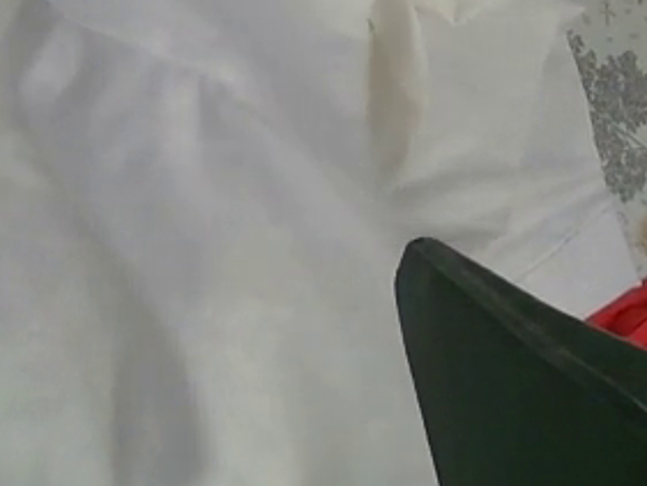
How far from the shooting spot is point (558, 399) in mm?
96

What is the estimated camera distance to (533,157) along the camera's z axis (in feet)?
1.743

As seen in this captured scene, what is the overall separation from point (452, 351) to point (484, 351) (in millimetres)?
13

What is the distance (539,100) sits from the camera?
53.2 centimetres

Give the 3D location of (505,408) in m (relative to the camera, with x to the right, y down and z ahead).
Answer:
(0.020, 0.019, 0.110)

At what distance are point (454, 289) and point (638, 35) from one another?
1.626ft

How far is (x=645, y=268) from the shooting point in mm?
581

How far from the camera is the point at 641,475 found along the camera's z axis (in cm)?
8.1

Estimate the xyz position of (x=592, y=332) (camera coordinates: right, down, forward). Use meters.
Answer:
(0.030, 0.010, 0.108)

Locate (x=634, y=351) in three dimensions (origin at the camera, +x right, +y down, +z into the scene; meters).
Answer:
(0.033, 0.011, 0.104)

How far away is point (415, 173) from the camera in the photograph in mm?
493

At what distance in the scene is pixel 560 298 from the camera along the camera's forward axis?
54.2cm

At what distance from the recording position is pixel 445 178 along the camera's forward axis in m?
0.503

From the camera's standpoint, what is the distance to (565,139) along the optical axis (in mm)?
541

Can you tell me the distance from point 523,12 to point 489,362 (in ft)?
1.454
